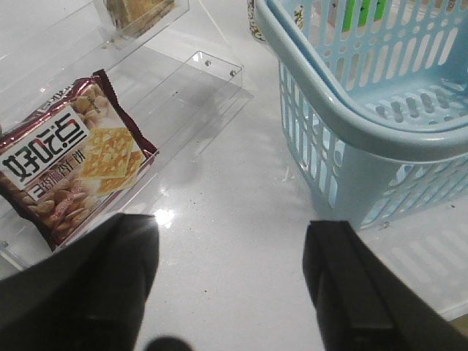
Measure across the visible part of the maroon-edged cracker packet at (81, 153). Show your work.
Actual size ≈ 13.9 cm
Endpoints: (10, 203), (131, 118)
Size in pixels = √((131 - 10)² + (203 - 118)²) = 148 px
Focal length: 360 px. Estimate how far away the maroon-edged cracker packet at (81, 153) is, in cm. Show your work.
Depth = focal length × actual size / size in pixels = 360 × 13.9 / 148 = 33.8 cm
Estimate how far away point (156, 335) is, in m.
0.323
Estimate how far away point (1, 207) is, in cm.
41.4
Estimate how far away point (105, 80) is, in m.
0.359
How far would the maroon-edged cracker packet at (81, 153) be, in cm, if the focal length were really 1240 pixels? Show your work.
Depth = focal length × actual size / size in pixels = 1240 × 13.9 / 148 = 116.5 cm
